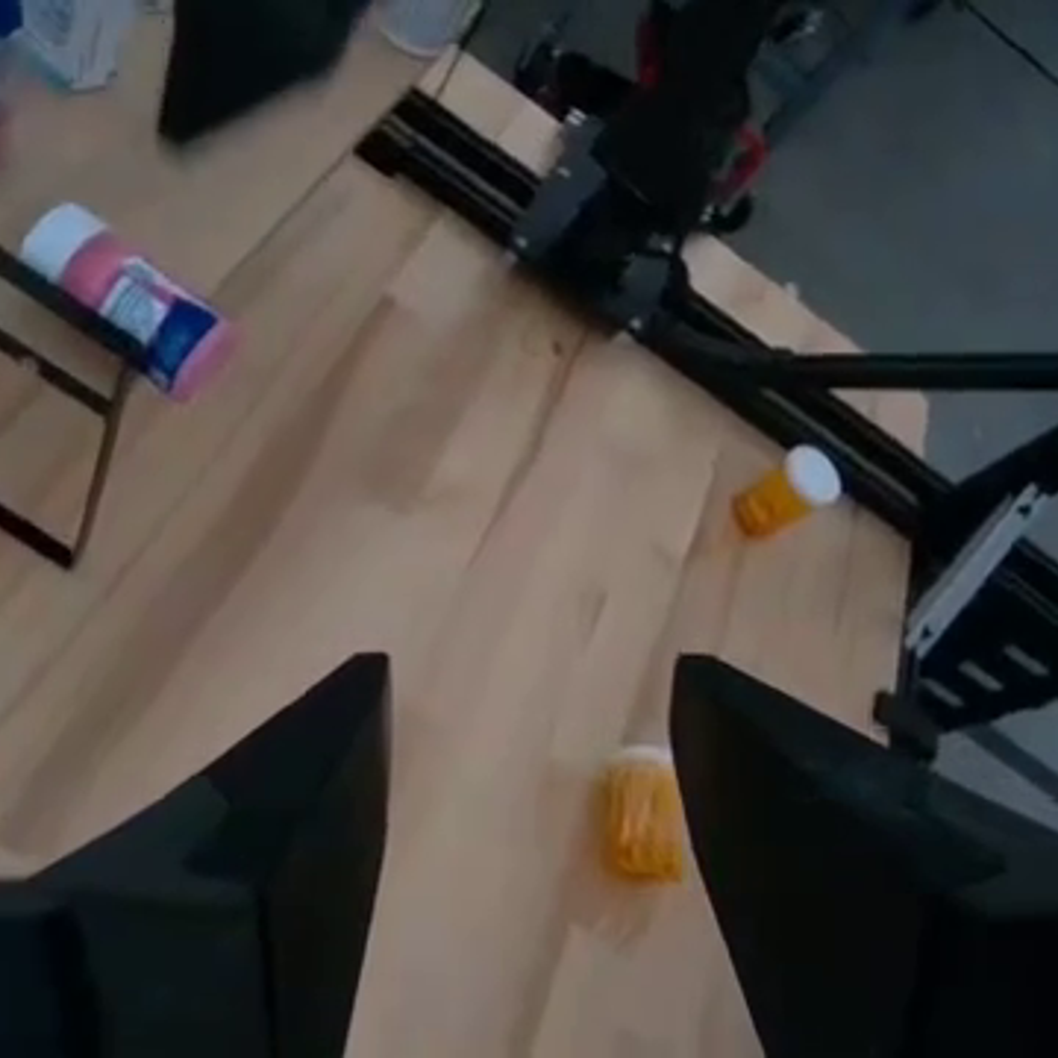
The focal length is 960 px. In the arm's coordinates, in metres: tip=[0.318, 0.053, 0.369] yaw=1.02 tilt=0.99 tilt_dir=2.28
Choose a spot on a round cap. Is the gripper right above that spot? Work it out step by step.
Round cap: at (72, 224)
Spot straight below the gripper: (97, 1021)
Gap right in the picture ≈ -0.083 m
Gap up in the picture ≈ 0.242 m
Picture right, in the arm's axes = (cos(yaw), sin(yaw)) = (cos(1.02), sin(1.02)) = (0.523, 0.852)
Picture up, in the arm's axes = (-sin(yaw), cos(yaw)) = (-0.852, 0.523)
Move = gap right × picture right + gap up × picture up = -0.083 × (0.523, 0.852) + 0.242 × (-0.852, 0.523) = (-0.250, 0.056) m
Goal = tip + move = (0.318, 0.053) + (-0.250, 0.056) = (0.068, 0.109) m
Length of the move = √((-0.250)² + 0.056²) = 0.256 m
Lined up (within 0.02 m)? 0.256 ≥ 0.02, so no
